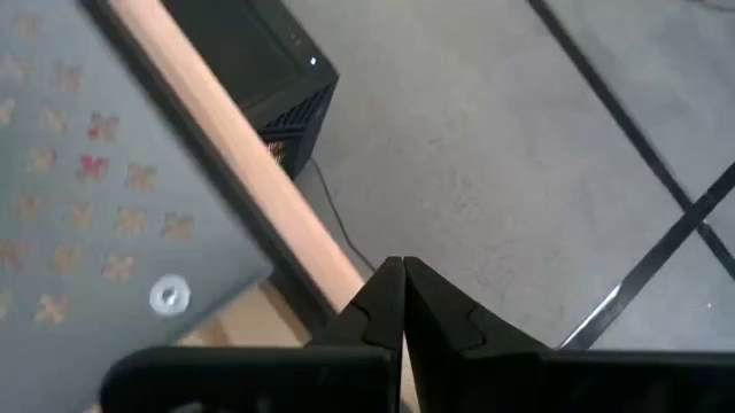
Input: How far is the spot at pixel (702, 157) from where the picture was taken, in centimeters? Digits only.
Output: 154.8
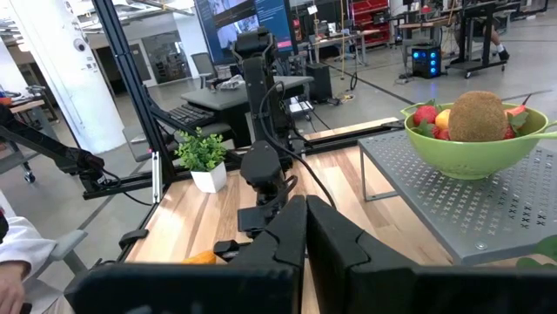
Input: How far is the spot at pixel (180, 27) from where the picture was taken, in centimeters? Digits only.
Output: 445.0
